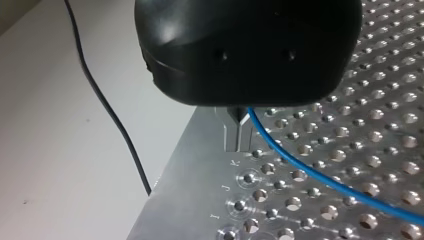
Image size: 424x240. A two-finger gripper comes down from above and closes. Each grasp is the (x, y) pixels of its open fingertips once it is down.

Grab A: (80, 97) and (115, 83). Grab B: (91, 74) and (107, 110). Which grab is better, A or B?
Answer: A

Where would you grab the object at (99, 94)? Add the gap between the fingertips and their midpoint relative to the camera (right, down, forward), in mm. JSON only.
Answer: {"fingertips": [[84, 93], [106, 82]], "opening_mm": 28, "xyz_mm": [-142, -49, 362]}

